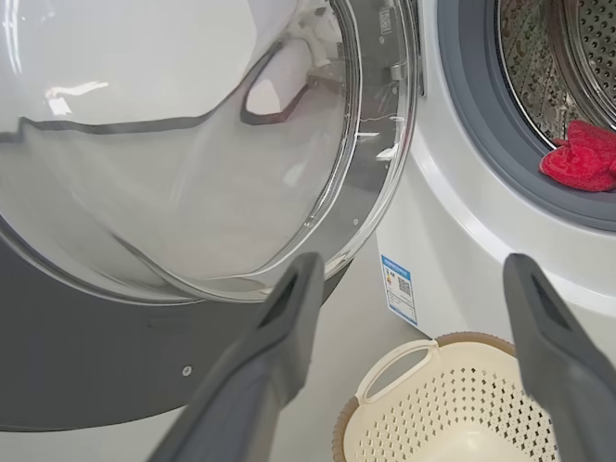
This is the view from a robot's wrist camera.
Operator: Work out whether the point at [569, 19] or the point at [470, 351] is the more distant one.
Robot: Probably the point at [569, 19].
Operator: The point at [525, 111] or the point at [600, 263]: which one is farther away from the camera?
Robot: Probably the point at [525, 111].
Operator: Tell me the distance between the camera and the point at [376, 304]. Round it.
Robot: The point at [376, 304] sits about 78 cm away.
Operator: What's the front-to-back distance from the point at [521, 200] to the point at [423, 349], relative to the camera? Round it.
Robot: Close to 8 cm.
